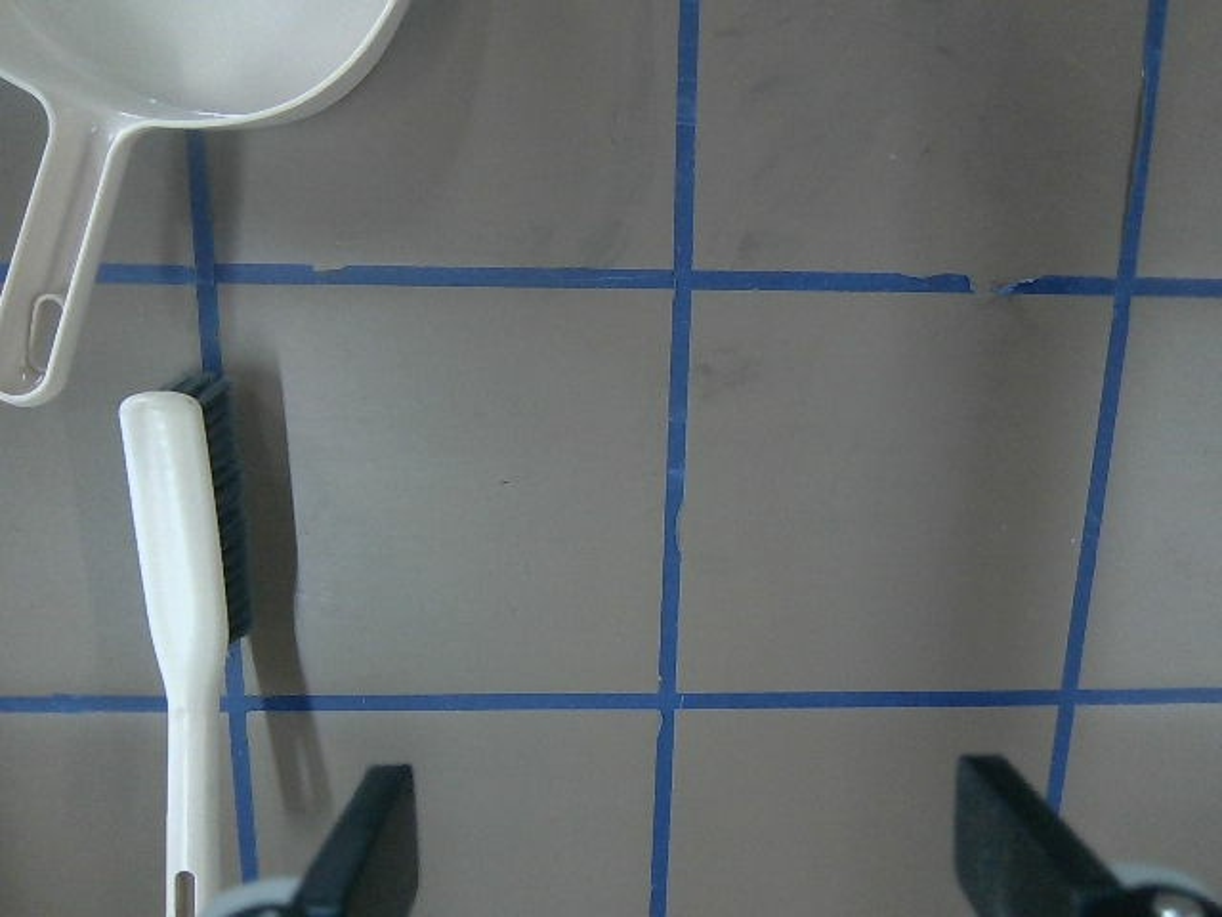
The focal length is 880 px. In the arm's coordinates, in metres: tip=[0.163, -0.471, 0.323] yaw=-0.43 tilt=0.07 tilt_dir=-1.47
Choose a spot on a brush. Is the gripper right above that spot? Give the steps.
Brush: at (184, 472)
Spot straight below the gripper: (618, 476)
Gap right in the picture ≈ -0.206 m
Gap up in the picture ≈ 0.015 m
Picture right, in the arm's axes = (cos(yaw), sin(yaw)) = (cos(-0.43), sin(-0.43)) = (0.909, -0.417)
Picture up, in the arm's axes = (-sin(yaw), cos(yaw)) = (0.417, 0.909)
Move = gap right × picture right + gap up × picture up = -0.206 × (0.909, -0.417) + 0.015 × (0.417, 0.909) = (-0.181, 0.100) m
New position = tip + move = (0.163, -0.471) + (-0.181, 0.100) = (-0.018, -0.371) m
Length of the move = √((-0.181)² + 0.100²) = 0.207 m
Lined up (within 0.02 m)? 0.207 ≥ 0.02, so no
